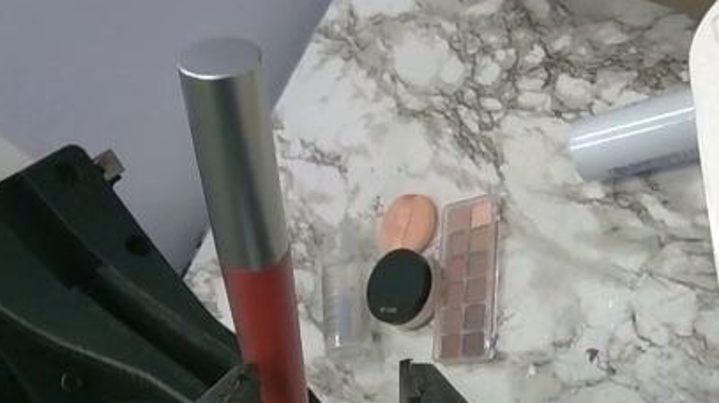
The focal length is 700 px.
Query: How much is the distance from the lip gloss tube near (221, 68) to the eyeshadow palette near (469, 239)?
Result: about 45.6 cm
Query: What is the longest dimension of the eyeshadow palette?
Result: about 13.0 cm
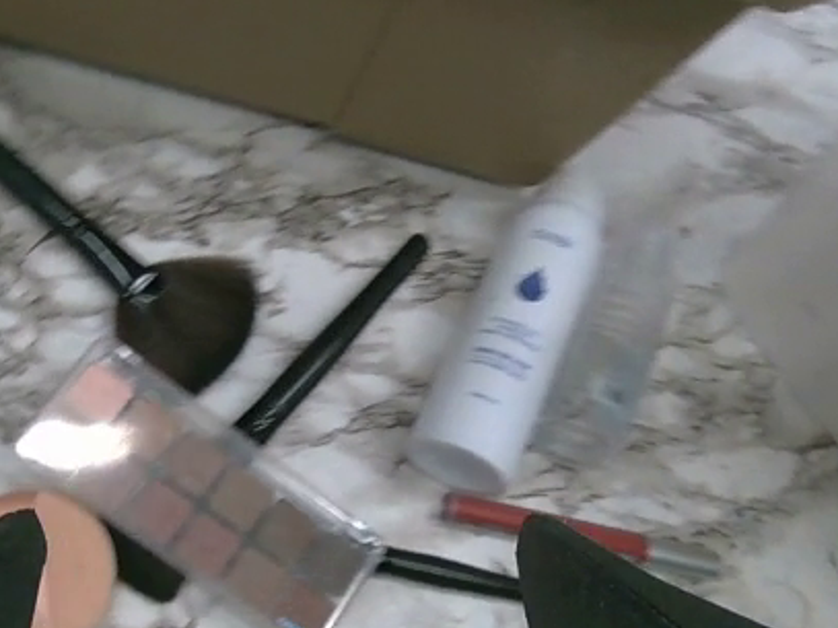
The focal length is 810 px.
Query: How much is the distance from the thin black brush handle near (110, 260) to the small eyeshadow palette near (124, 441)?
Result: about 7.4 cm
Query: What is the longest dimension of the small eyeshadow palette?
Result: about 12.8 cm
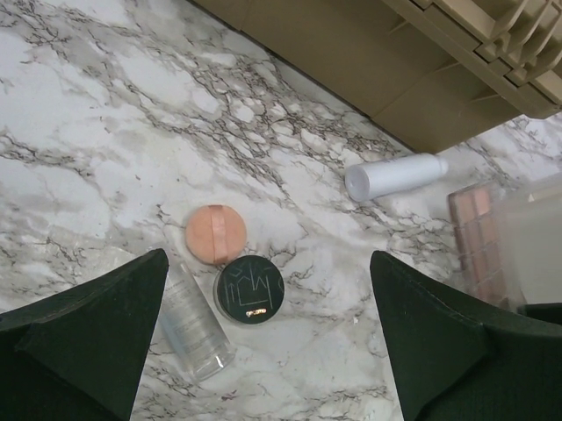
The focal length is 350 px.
Query: How much is the distance from the tan case near (440, 70) to the black compact near (248, 285)?
Result: about 28.9 cm
